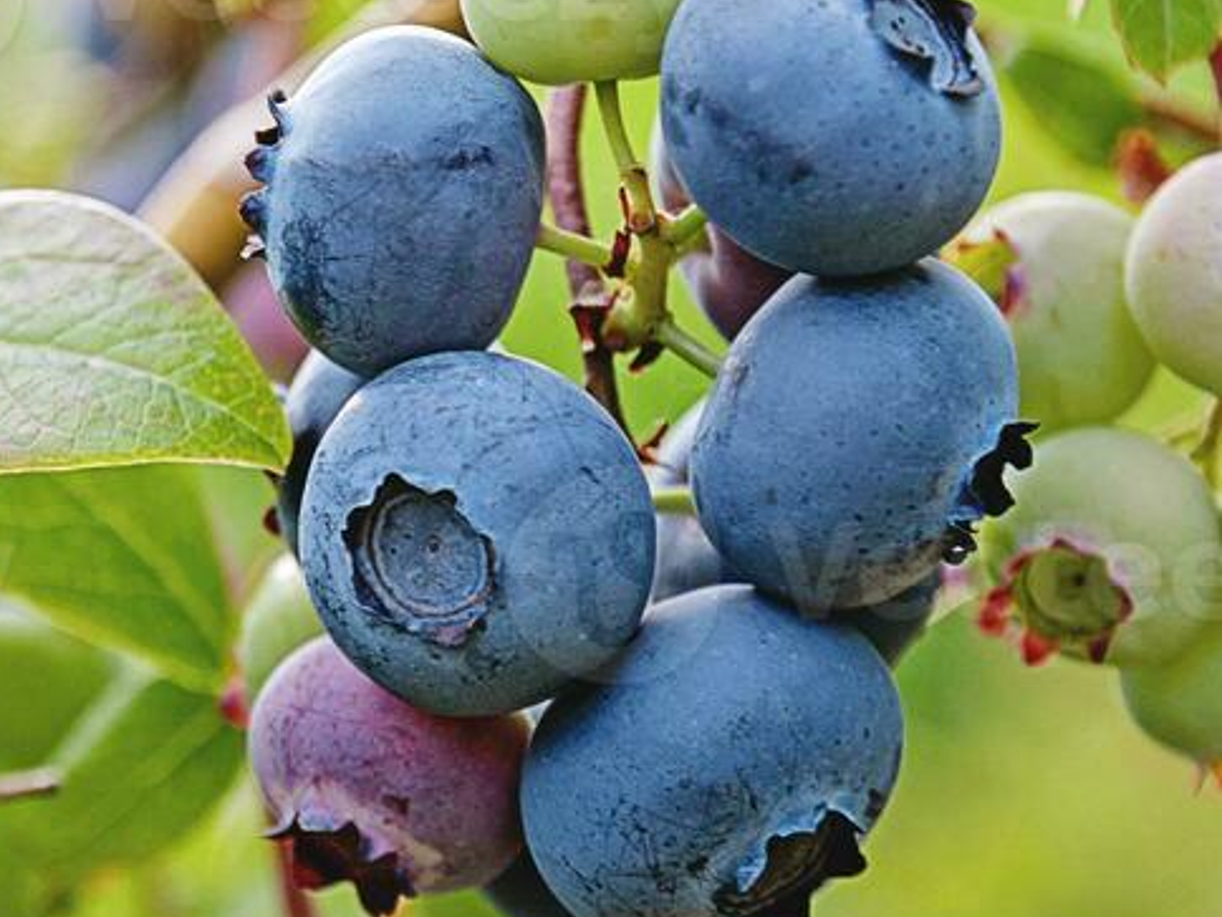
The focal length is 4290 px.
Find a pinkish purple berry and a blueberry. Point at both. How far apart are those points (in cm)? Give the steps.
Pinkish purple berry: pixel (382, 781), depth ≈ 17.7 cm
Blueberry: pixel (713, 774), depth ≈ 16.9 cm
Offset in the image plane ≈ 1.3 cm
Depth offset = 17.7 − 16.9 = 0.8 cm
Distance = √(offset in the image plane² + depth offset²) = √(1.3² + 0.8²) = 1.5 cm
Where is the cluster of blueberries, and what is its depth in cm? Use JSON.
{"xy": [549, 521], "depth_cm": 16.7}
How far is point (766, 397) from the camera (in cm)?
16.9
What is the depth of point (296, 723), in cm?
18.0
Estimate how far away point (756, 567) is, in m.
0.17
